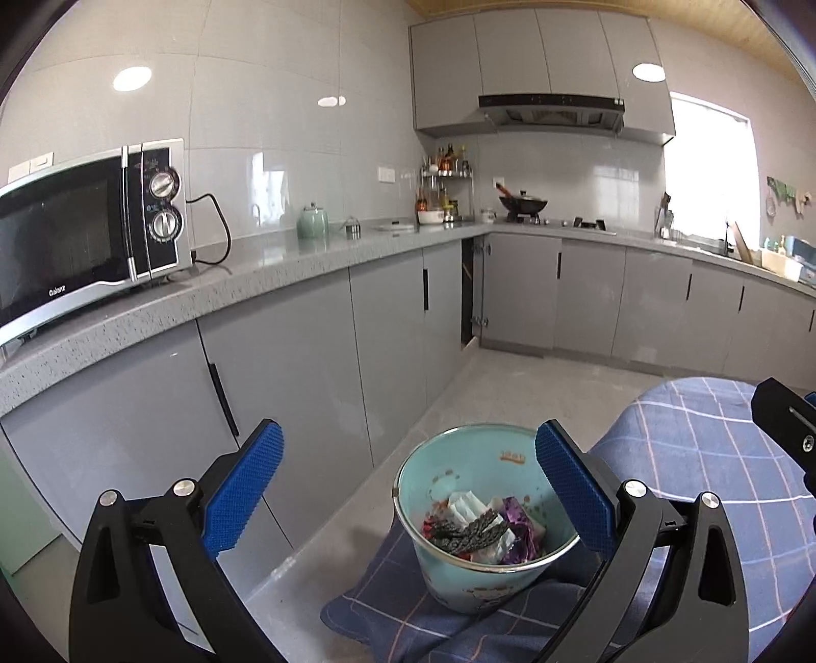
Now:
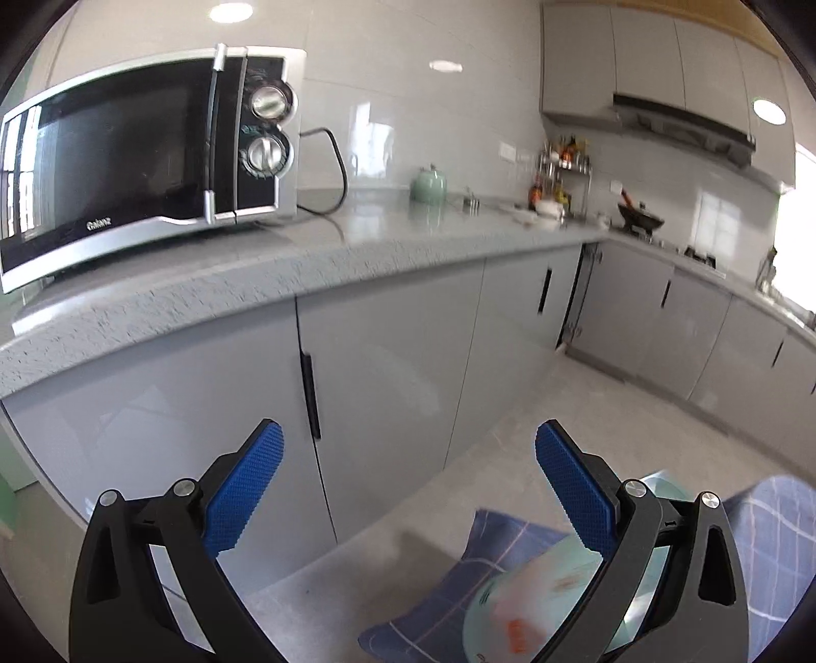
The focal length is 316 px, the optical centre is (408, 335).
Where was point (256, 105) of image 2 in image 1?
[154, 188]
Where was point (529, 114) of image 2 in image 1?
[404, 135]
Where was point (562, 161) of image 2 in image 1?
[442, 171]
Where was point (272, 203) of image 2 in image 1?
[174, 260]
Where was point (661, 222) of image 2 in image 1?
[544, 203]
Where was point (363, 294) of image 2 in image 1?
[246, 314]
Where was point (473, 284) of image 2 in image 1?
[342, 294]
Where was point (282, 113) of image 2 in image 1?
[172, 191]
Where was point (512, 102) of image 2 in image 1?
[385, 128]
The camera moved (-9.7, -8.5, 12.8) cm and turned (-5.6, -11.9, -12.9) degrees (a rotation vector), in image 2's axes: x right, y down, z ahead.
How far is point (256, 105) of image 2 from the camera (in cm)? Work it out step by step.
Match in image 1: (154, 188)
Lens distortion: too large to triangulate
Depth ≈ 29.2 cm
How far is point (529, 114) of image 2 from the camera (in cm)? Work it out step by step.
Match in image 1: (404, 135)
Lens distortion: too large to triangulate
Depth ≈ 147.5 cm
